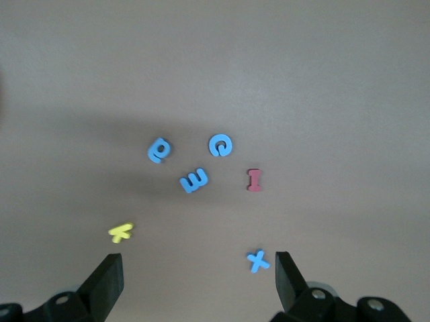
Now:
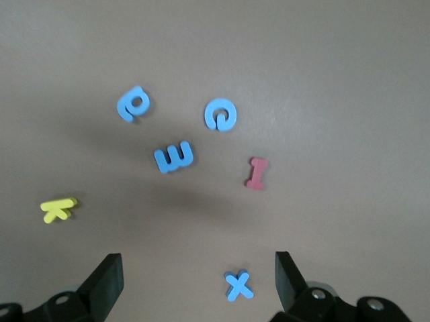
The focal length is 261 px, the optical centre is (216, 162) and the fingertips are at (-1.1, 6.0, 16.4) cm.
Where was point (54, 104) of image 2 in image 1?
[103, 163]
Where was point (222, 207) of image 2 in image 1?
[233, 208]
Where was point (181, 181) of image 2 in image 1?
[201, 196]
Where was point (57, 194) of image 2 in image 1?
[119, 222]
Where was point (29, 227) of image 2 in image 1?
[104, 247]
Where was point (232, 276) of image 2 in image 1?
[252, 255]
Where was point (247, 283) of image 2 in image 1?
[263, 257]
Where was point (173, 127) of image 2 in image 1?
[189, 160]
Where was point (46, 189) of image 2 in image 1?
[110, 220]
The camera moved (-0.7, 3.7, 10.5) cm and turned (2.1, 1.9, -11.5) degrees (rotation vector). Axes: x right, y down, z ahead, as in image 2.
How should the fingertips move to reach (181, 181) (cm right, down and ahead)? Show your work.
Match in image 1: (201, 196)
Lens distortion: small
With the camera's turn undone = (201, 196) rotated by (-2.1, -1.9, 11.5) degrees = (185, 201)
Parallax in y = 201 - 181 = 20 px
Pixels from centre = 201 - 162 = 39 px
Depth = (focal length * move down - pixels from centre * move ahead) / parallax = (261 * 3.7 - 39 * 10.5) / 20 = (965.7 - 409.5) / 20 = 556.2 / 20 = 27.8 cm
Right of the camera = (x - centre x) * depth / focal length = (181 - 216) * 27.8 / 261 = -3.7 cm
Down from the camera = (y - centre y) * depth / focal length = (181 - 162) * 27.8 / 261 = 2.0 cm
From the fingertips = (right, down, depth) - fingertips = (-3.7, 2.0, 27.8) - (-1.1, 6.0, 16.4) = (-2.6, -4.0, 11.4) cm
Is that point where the fingertips would close? no
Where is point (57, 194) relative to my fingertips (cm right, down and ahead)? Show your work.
Match in image 1: (119, 222)
Lens distortion: small
With the camera's turn undone = (119, 222) rotated by (-2.1, -1.9, 11.5) degrees = (97, 211)
Parallax in x = 97 - 57 = 40 px
Pixels from centre = 97 - 216 = -119 px
Depth = (focal length * move right - pixels from centre * move ahead) / parallax = (261 * (-0.7) - (-119) * 10.5) / 40 = (-182.7 - (-1249.5)) / 40 = 1066.8 / 40 = 26.7 cm
Right of the camera ≈ -16.4 cm
Down from the camera ≈ 3.4 cm
From the fingertips = (right, down, depth) - fingertips = (-16.4, 3.4, 26.7) - (-1.1, 6.0, 16.4) = (-15.3, -2.6, 10.3) cm
Is that point where the fingertips would close? no
